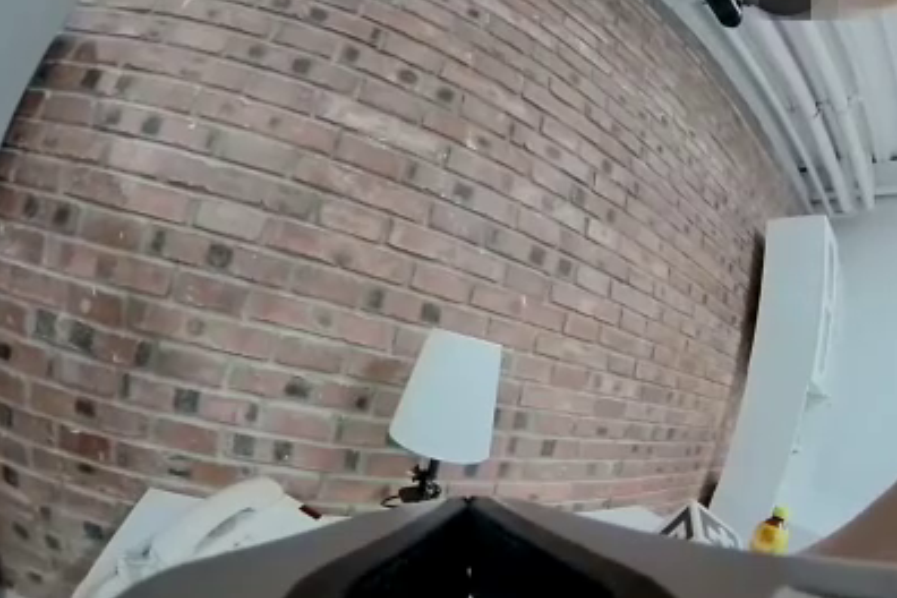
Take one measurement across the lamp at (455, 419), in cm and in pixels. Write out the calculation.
Actual span ≈ 14.2 cm
Opposite edges: (396, 412), (493, 425)
Apparent span = √((493 − 396)² + (425 − 412)²) = 98 px
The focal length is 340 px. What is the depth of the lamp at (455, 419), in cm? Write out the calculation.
Distance from the camera = focal length × actual span / apparent span = 340 × 14.2 / 98 = 49.3 cm
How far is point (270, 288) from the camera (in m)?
0.493
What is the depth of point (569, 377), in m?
0.793
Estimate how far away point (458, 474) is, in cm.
68.1
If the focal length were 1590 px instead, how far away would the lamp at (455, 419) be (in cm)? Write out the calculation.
Distance from the camera = focal length × actual span / apparent span = 1590 × 14.2 / 98 = 230.4 cm
